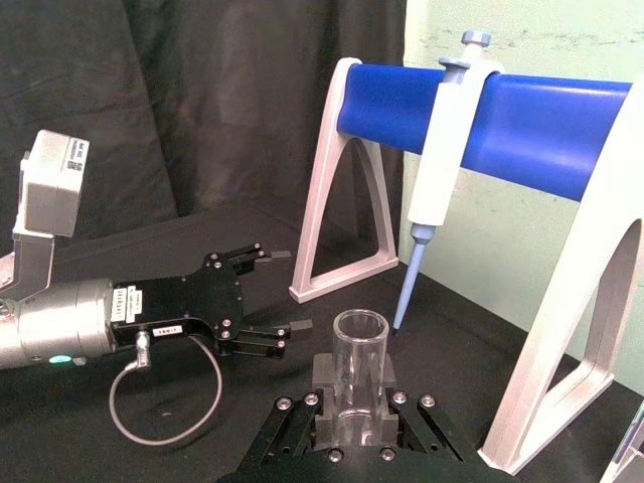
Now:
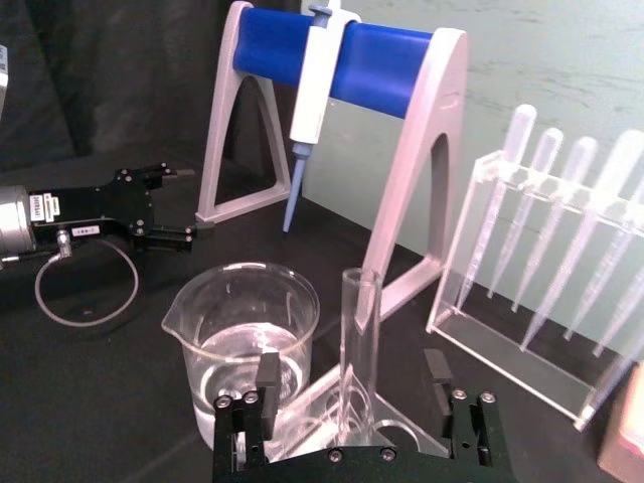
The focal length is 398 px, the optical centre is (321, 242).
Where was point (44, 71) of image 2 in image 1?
[154, 138]
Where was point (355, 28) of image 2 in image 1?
[498, 81]
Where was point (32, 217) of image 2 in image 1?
[113, 317]
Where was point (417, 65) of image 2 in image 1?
[598, 129]
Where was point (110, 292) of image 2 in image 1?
[193, 386]
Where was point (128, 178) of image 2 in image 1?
[217, 264]
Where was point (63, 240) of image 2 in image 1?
[142, 345]
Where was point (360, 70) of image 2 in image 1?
[506, 135]
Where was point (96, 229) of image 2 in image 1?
[178, 329]
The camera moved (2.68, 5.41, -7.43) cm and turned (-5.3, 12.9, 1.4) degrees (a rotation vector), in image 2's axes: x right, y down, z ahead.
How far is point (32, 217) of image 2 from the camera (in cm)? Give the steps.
Same point in image 1: (113, 317)
Lens distortion: small
With the camera's turn undone = (113, 317) rotated by (5.3, -12.9, -1.4) degrees = (-12, 295)
Parallax in y = 295 - 217 = 78 px
Pixels from centre = 295 - 242 = 53 px
Depth = (focal length × move down - pixels from centre × move ahead) / parallax = (398 × 5.41 - 53 × (-7.43)) / 78 = (2153.18 - (-393.79)) / 78 = 2546.97 / 78 = 32.7 cm
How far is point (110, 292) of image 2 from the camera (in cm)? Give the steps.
Same point in image 1: (193, 386)
Lens distortion: small
With the camera's turn undone = (193, 386) rotated by (5.3, -12.9, -1.4) degrees = (94, 362)
Parallax in y = 362 - 292 = 70 px
Pixels from centre = 362 - 242 = 120 px
Depth = (focal length × move down - pixels from centre × move ahead) / parallax = (398 × 5.41 - 120 × (-7.43)) / 70 = (2153.18 - (-891.6)) / 70 = 3044.78 / 70 = 43.5 cm
